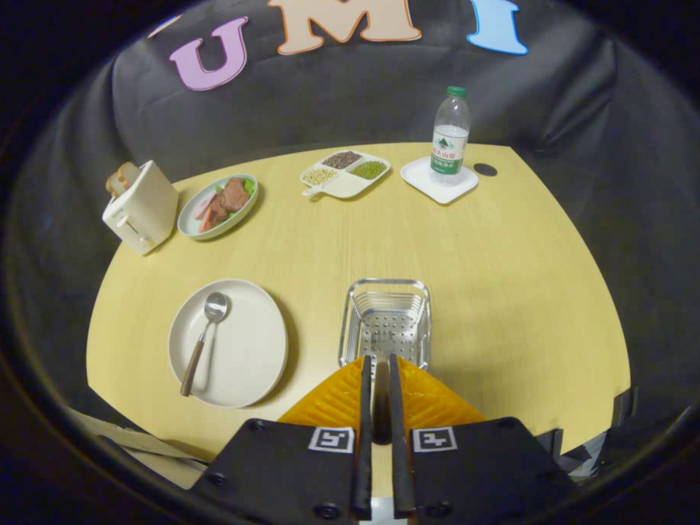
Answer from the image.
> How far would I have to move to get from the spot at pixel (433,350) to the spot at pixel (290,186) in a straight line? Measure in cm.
47.9
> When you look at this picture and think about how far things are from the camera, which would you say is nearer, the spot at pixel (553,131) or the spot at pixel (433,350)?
spot at pixel (433,350)
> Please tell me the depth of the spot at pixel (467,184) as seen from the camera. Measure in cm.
43.0
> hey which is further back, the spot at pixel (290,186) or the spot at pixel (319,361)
spot at pixel (290,186)
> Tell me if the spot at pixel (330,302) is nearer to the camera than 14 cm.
no
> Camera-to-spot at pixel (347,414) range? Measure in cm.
8.2
